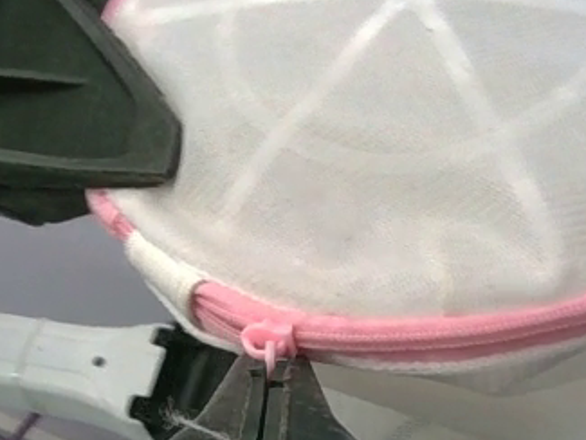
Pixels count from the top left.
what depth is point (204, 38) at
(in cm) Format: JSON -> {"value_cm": 18.0}
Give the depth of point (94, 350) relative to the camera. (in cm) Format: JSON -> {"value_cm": 46.6}
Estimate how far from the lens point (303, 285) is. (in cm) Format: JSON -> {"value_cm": 14.8}
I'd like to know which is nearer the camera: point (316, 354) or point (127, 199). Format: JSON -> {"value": "point (316, 354)"}
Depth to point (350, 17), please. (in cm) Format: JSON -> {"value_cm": 17.1}
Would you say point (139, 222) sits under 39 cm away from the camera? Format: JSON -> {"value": true}
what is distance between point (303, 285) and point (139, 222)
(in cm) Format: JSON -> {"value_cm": 4.1}
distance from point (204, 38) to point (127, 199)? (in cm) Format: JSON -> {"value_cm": 4.1}
